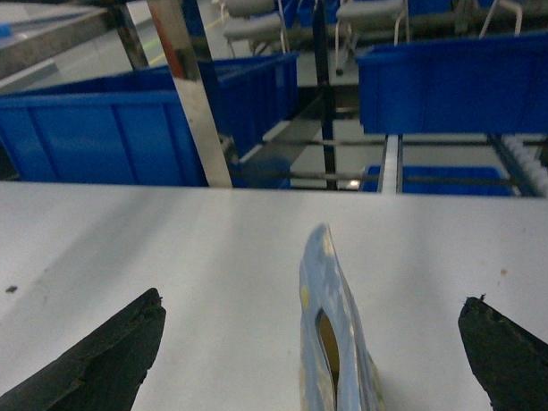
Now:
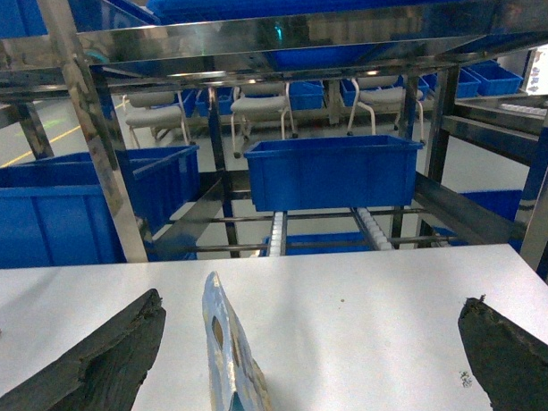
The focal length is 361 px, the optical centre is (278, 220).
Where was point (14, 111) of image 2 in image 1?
[110, 16]
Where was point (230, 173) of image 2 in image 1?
[333, 89]
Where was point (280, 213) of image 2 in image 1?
[394, 138]
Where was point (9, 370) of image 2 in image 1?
[78, 301]
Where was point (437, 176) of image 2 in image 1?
out of view
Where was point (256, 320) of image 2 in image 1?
[367, 282]
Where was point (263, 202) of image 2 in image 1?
[374, 122]
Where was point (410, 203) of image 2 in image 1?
out of view
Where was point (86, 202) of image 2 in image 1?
[166, 113]
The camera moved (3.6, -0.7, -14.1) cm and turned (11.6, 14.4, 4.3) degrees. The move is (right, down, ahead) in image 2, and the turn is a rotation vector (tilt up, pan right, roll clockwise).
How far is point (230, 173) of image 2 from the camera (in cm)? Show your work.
Same point in image 1: (333, 89)
Lens distortion: small
Without the rotation = (333, 89) rotated by (-11.6, -14.4, -4.3) degrees = (234, 167)
Shift in y = 167 - 173 = -6 px, too small to triangulate
Depth by eye ≈ 131.9 cm
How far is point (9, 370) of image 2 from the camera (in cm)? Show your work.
Same point in image 1: (78, 301)
Lens distortion: small
Without the rotation = (78, 301) rotated by (-11.6, -14.4, -4.3) degrees = (-77, 434)
Shift in x = -77 - 9 = -86 px
Pixels from centre = -77 - 278 = -355 px
Depth = (focal length · move right - pixels from centre · move ahead) / shift = (361 · 3.6 - (-355) · (-14.1)) / (-86) = (1299.6 - 5005.5) / (-86) = -3705.9 / (-86) = 43.1 cm
